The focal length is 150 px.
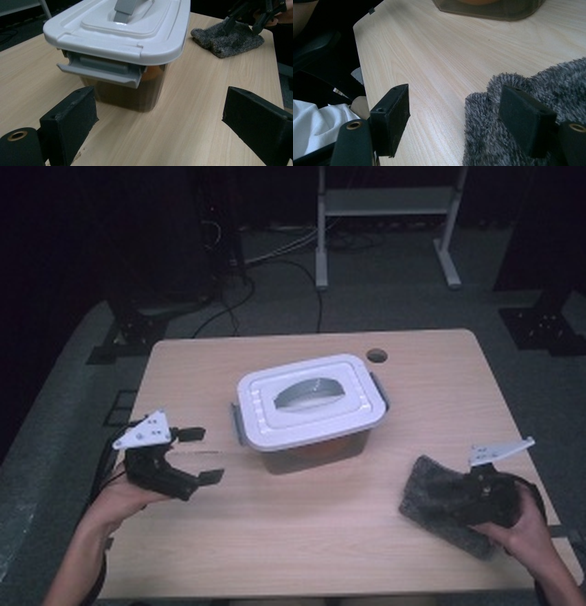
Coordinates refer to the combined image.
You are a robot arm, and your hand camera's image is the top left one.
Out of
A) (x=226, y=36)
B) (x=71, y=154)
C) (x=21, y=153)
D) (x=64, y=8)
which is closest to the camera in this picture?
(x=21, y=153)

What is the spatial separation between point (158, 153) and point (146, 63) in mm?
134

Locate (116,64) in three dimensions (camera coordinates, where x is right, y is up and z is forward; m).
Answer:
(-0.032, 0.021, 0.163)

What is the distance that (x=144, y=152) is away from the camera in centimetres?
20.9

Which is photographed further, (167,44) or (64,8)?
(64,8)

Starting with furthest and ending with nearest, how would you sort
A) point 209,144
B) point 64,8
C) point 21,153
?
point 64,8 > point 209,144 > point 21,153

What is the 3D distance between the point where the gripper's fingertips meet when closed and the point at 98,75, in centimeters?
7.0

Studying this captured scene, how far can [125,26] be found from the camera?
0.599ft

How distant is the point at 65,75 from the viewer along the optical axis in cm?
30.9

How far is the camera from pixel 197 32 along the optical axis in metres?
0.408

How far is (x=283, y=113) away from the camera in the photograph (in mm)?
64

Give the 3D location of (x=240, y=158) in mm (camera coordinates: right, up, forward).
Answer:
(132, -105, 209)

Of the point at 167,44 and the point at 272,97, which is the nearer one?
the point at 167,44

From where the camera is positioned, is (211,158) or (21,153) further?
(211,158)

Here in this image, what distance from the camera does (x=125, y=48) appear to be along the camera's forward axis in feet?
0.502

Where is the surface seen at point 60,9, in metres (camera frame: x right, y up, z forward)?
(-1.298, 1.112, 2.244)

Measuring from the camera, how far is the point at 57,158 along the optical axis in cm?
6.3

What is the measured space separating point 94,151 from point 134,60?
5.66 inches

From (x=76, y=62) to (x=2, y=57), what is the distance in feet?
0.988

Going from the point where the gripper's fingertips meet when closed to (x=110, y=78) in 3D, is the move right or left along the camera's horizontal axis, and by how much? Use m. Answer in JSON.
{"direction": "left", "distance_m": 0.046}

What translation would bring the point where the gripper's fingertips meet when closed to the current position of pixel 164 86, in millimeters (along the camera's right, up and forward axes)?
(27, 0, 186)

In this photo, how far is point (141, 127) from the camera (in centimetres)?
23.5

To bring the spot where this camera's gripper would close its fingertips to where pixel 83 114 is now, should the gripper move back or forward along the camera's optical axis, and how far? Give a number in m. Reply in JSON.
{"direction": "back", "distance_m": 0.034}

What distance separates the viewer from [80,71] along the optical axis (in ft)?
0.508

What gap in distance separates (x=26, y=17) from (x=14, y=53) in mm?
2150

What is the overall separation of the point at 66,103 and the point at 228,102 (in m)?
0.093
